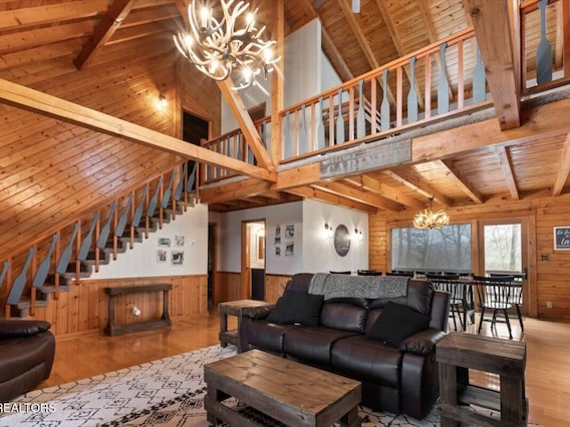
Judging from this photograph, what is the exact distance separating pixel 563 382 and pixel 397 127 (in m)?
3.09

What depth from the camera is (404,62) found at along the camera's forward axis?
3834 millimetres

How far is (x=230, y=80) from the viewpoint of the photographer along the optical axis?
4632 millimetres

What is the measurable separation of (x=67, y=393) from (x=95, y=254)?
259 centimetres

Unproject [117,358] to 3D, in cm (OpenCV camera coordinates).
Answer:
(-204, 177, 396)

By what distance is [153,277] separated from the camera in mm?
5906

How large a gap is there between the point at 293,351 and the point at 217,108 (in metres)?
6.95

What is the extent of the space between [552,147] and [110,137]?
7.03 metres

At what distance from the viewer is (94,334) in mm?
5091

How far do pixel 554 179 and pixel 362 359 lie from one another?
5.34 meters

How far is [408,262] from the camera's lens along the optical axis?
8.24 meters

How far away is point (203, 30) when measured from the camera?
10.2 feet

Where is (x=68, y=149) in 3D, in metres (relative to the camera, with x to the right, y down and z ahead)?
(-3.74, -1.10, 5.62)

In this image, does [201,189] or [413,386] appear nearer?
[413,386]

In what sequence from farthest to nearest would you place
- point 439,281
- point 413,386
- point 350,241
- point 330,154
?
point 350,241 > point 439,281 > point 330,154 > point 413,386

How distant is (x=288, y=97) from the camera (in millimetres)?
6688

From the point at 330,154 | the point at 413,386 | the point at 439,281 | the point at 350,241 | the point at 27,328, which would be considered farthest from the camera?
the point at 350,241

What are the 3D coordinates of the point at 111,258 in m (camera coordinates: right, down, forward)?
(-2.90, 0.75, 5.42)

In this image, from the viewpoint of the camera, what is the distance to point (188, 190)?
6659 mm

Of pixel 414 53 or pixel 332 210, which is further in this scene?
pixel 332 210

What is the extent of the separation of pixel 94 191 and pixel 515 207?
8393 millimetres

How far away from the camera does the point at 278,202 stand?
7004 mm
